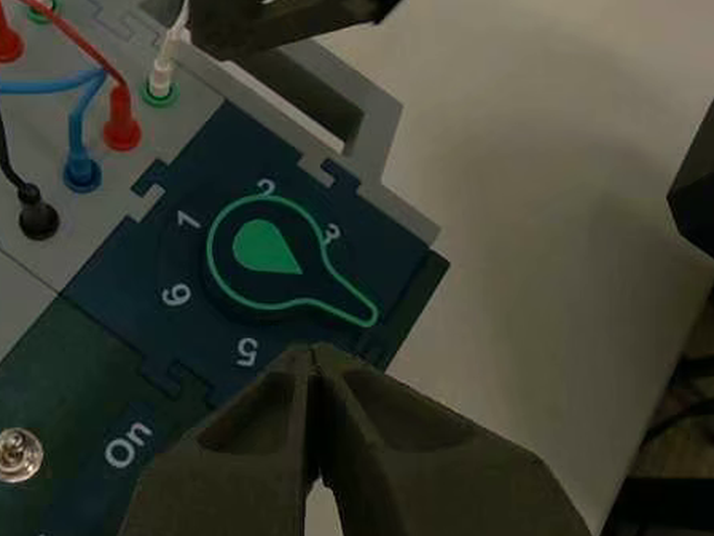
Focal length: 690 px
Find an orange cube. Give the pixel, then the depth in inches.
I can't answer that: there isn't an orange cube in the photo.
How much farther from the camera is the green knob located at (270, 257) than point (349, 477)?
~4.7 inches
